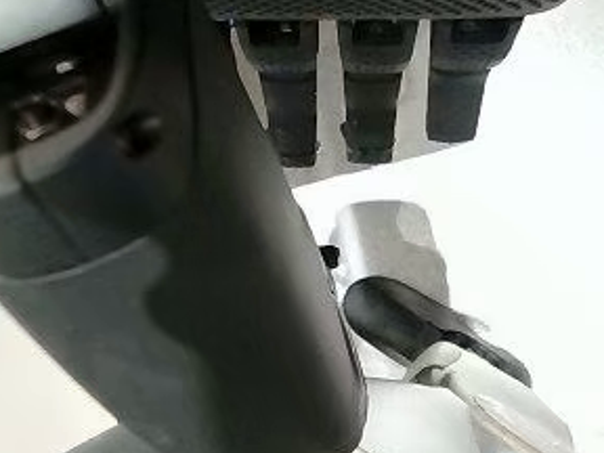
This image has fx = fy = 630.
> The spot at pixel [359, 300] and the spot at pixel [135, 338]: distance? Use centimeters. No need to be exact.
Estimated: 55 cm.
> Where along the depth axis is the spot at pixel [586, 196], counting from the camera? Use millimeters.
That's 639 mm.
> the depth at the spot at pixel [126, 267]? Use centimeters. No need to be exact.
It's 6 cm away.
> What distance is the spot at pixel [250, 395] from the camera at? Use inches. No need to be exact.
4 in from the camera.
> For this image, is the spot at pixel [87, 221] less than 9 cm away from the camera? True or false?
true
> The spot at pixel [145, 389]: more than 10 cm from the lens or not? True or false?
false
